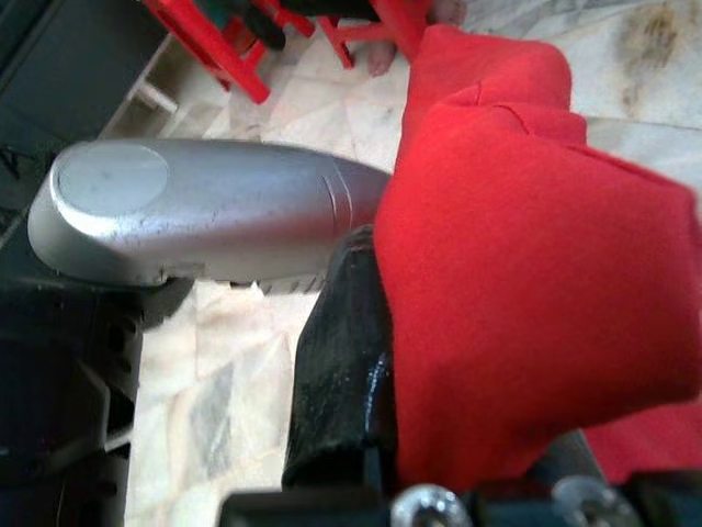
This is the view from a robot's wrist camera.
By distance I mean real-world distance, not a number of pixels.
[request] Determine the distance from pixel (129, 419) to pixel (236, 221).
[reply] 12.1 cm
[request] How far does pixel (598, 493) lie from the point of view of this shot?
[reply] 6.2 cm
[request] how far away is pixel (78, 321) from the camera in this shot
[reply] 22.4 cm
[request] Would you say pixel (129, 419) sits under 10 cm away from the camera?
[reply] no
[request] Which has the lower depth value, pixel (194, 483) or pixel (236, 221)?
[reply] pixel (236, 221)
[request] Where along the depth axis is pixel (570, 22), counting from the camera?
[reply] 97.3 cm
